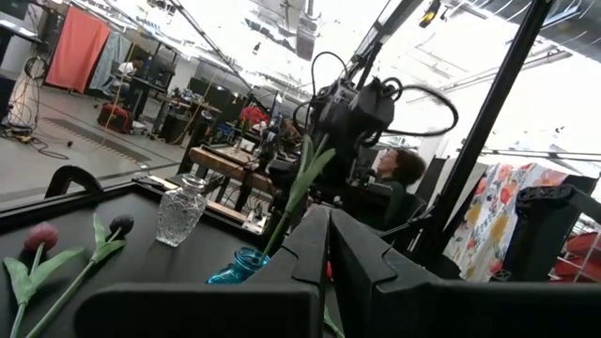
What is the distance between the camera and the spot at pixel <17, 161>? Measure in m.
Its depth is about 2.572 metres.

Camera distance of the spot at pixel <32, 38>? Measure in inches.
I'd say 134.5 inches.

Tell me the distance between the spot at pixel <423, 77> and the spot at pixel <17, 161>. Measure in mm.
roughly 5075 millimetres

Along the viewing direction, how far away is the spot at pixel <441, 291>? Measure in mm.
Maybe 37 millimetres.

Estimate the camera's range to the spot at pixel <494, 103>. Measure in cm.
I'd say 75.8 centimetres.

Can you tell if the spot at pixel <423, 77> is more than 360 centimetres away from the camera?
Yes

